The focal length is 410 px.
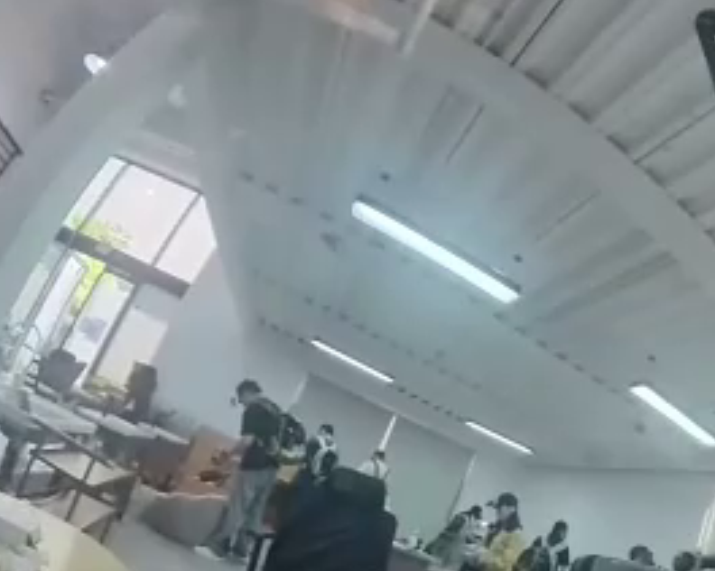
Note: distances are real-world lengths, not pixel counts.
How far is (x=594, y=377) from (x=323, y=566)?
311.2cm

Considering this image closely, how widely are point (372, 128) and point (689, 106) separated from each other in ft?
5.374

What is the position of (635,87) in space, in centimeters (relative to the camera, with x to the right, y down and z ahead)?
(108.6, -92.2, 155.1)

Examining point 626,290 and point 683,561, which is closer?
point 683,561

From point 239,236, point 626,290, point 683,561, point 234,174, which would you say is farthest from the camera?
point 239,236

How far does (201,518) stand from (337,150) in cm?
302.6

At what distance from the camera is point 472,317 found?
3784 millimetres

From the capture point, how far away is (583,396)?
387.4cm

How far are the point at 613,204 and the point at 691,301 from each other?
88.9cm

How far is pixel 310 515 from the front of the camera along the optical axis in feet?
6.134

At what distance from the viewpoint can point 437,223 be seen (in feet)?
9.735

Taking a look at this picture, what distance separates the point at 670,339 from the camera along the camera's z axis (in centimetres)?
250.8

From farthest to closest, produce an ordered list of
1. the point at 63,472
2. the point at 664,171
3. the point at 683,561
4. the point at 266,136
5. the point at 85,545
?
the point at 266,136, the point at 664,171, the point at 63,472, the point at 85,545, the point at 683,561

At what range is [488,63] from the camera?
1792 mm

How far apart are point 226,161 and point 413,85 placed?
1627mm

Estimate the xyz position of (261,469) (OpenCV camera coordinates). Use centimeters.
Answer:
(-87.1, 150.5, 327.2)

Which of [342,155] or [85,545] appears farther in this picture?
[342,155]

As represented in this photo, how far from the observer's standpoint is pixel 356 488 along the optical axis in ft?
6.467

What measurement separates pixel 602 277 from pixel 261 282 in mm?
4028

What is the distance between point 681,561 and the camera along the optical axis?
0.177 metres

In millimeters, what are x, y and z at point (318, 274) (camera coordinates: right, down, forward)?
(-411, -118, 4538)

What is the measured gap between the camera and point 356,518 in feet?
6.049
